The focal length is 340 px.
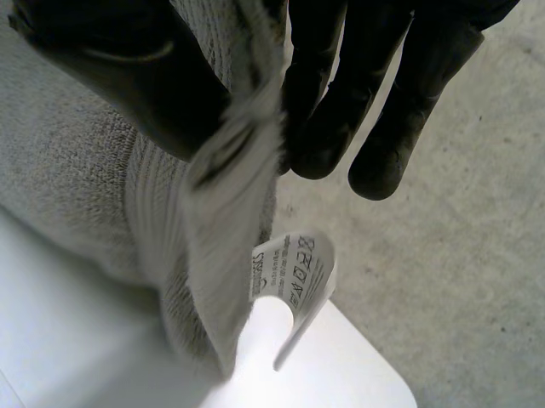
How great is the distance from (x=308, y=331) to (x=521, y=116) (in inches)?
20.22

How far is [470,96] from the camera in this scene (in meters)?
0.581

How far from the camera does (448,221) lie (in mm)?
614

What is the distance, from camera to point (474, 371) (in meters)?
0.623

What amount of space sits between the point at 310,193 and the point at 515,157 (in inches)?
14.39

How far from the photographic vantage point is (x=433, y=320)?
640mm

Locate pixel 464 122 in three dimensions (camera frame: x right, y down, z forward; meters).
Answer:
(0.345, -0.139, 0.588)

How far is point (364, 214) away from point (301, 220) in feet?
0.437

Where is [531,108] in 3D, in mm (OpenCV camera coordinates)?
(435, -154, 551)

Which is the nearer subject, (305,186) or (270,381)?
(270,381)

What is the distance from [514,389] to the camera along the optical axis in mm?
602

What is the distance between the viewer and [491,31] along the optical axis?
56.0 centimetres

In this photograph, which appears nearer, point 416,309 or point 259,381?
point 259,381

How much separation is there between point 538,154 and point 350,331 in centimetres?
46.0

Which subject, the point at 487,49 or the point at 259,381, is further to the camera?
the point at 487,49

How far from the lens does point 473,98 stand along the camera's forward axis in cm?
58.0

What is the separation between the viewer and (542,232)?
0.562 m

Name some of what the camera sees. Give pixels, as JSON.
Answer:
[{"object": "care label", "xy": [294, 272]}]
